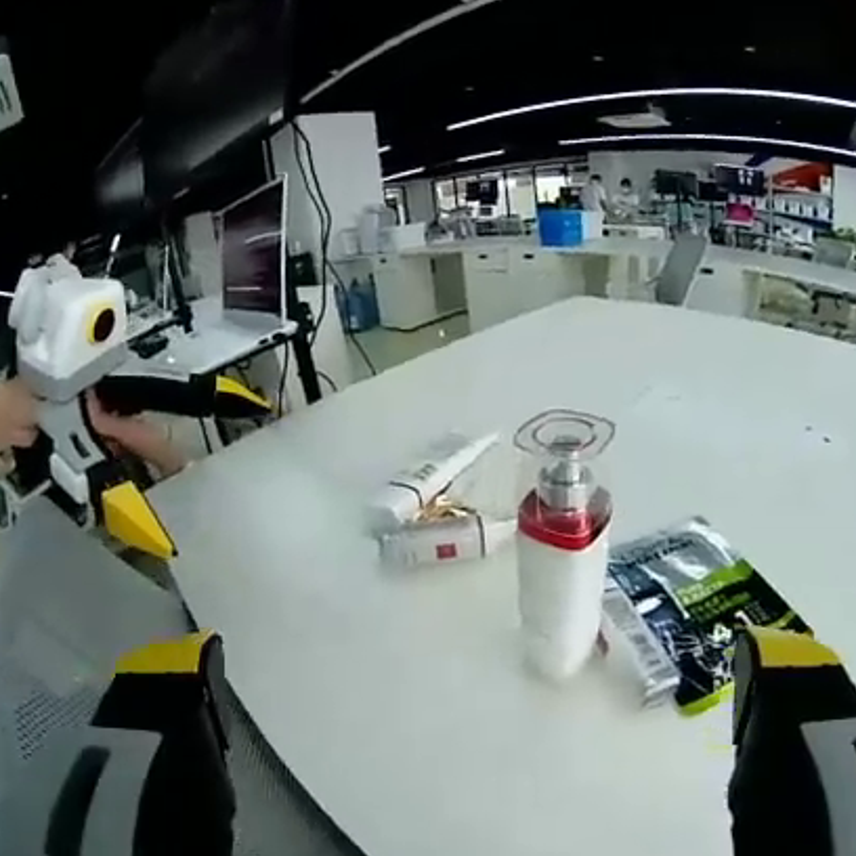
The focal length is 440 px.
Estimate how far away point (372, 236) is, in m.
3.670
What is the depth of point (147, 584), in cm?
29.4
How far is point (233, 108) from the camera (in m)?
0.425
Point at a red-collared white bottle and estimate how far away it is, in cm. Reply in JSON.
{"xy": [565, 510], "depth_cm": 18.7}
